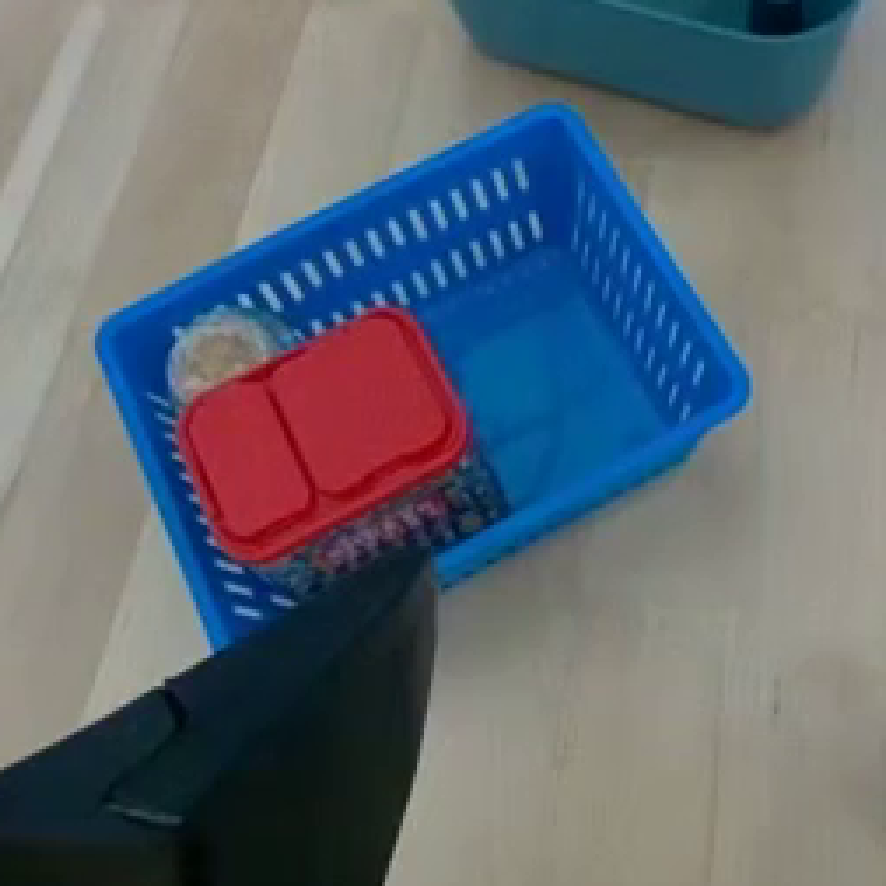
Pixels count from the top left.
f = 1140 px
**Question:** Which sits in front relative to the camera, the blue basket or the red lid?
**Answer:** the red lid

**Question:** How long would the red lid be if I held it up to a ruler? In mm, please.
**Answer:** 63 mm

